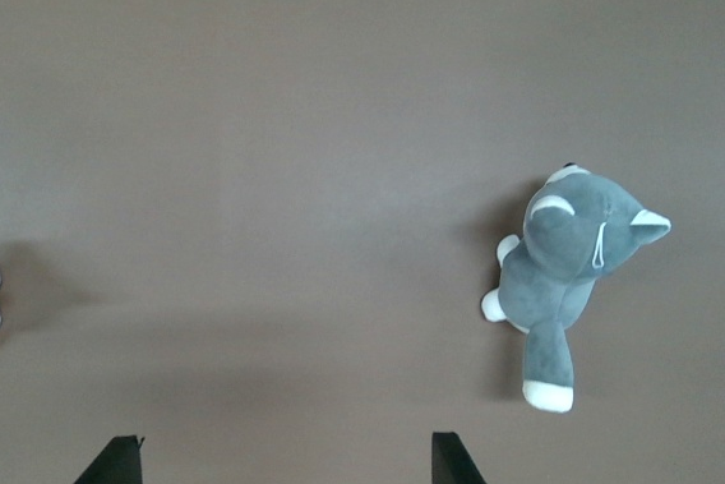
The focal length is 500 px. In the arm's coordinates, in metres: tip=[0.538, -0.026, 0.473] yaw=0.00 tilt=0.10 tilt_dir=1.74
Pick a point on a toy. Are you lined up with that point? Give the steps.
Toy: at (585, 225)
Where the gripper would land: (314, 300)
Error right in the picture ~ 0.275 m
Error up in the picture ~ 0.088 m
Picture right, in the arm's axes = (cos(yaw), sin(yaw)) = (cos(0.00), sin(0.00)) = (1.000, 0.000)
Picture up, in the arm's axes = (-sin(yaw), cos(yaw)) = (0.000, 1.000)
Move = error right * picture right + error up * picture up = 0.275 * (1.000, 0.000) + 0.088 * (0.000, 1.000) = (0.275, 0.088) m
New position = tip + move = (0.538, -0.026) + (0.275, 0.088) = (0.813, 0.062) m
Length of the move = sqrt(0.275**2 + 0.088**2) = 0.289 m
Lined up (within 0.02 m)? 0.289 >= 0.02, so no
